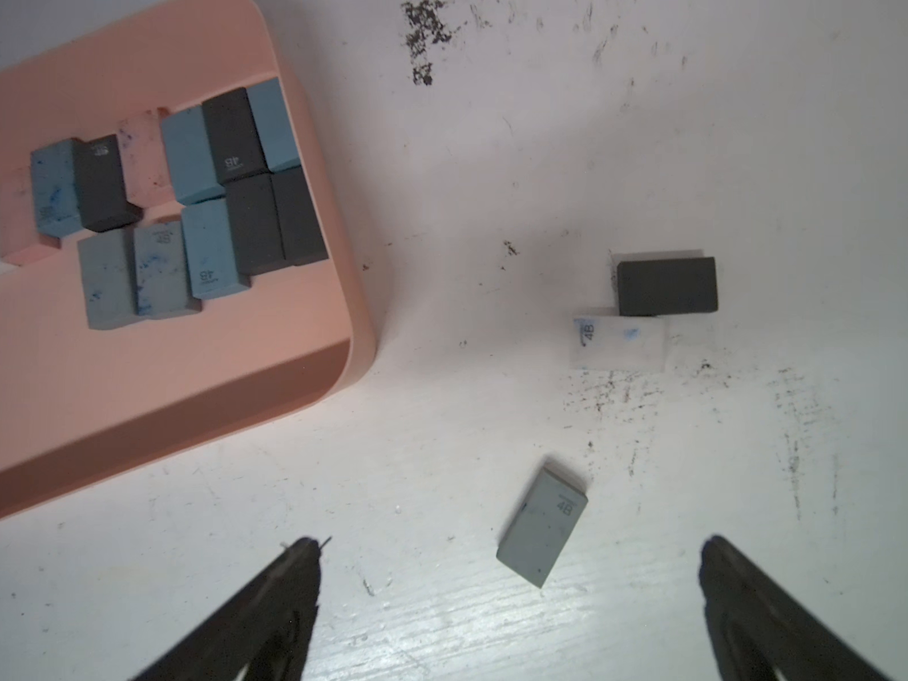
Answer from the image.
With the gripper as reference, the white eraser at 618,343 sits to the right.
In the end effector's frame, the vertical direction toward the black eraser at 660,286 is up.
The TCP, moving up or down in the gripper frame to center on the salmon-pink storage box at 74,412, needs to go 36 millimeters down.
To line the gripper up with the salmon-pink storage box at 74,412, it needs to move 235 millimeters left.
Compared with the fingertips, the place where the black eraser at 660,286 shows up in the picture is higher.
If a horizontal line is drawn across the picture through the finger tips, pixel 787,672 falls below it.
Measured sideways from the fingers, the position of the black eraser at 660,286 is 71 millimeters right.
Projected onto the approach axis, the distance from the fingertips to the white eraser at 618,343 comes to 102 millimeters.
